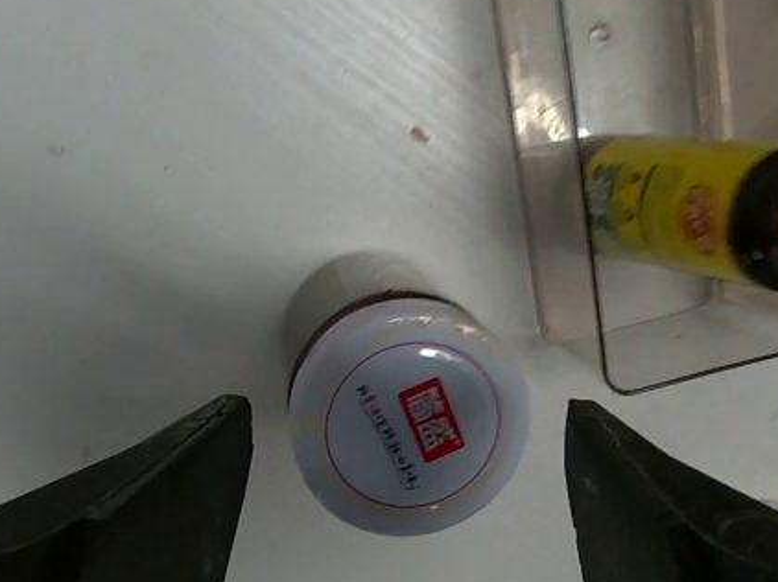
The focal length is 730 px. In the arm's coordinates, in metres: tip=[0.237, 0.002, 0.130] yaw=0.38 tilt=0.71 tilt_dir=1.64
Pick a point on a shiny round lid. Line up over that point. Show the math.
Shiny round lid: pixel (410, 409)
Going straight down, the gripper lands at: (382, 380)
Offset right in the picture ≈ 0.007 m
Offset up in the picture ≈ -0.007 m
Picture right, in the arm's axes = (cos(yaw), sin(yaw)) = (cos(0.38), sin(0.38)) = (0.929, 0.371)
Picture up, in the arm's axes = (-sin(yaw), cos(yaw)) = (-0.371, 0.929)
Move = offset right × picture right + offset up × picture up = 0.007 × (0.929, 0.371) + (-0.007) × (-0.371, 0.929) = (0.009, -0.004) m
Target = tip + move = (0.237, 0.002) + (0.009, -0.004) = (0.246, -0.002) m
Length of the move = √(0.009² + (-0.004)²) = 0.010 m
Lined up before the move (within 0.02 m)? 0.010 < 0.02, so yes
